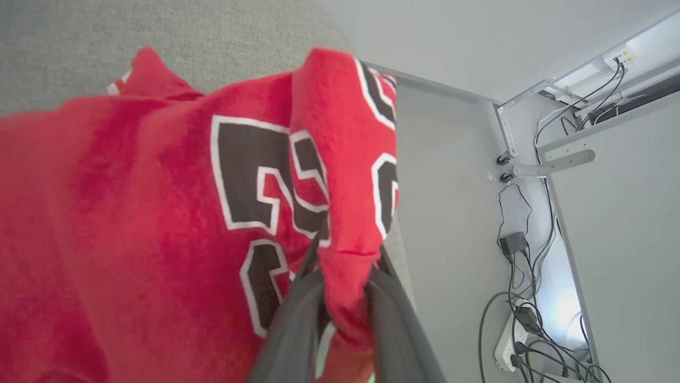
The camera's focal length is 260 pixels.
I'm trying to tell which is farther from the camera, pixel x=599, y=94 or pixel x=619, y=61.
Pixel x=599, y=94
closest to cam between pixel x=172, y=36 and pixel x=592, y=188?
Pixel x=172, y=36
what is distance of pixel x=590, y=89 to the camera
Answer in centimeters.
70.4 centimetres
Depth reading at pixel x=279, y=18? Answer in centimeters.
27.5 centimetres
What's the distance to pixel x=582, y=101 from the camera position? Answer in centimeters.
74.8 centimetres
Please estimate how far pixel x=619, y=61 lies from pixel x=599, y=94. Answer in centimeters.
11.8 centimetres
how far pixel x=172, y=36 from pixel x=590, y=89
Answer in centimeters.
98.4 centimetres
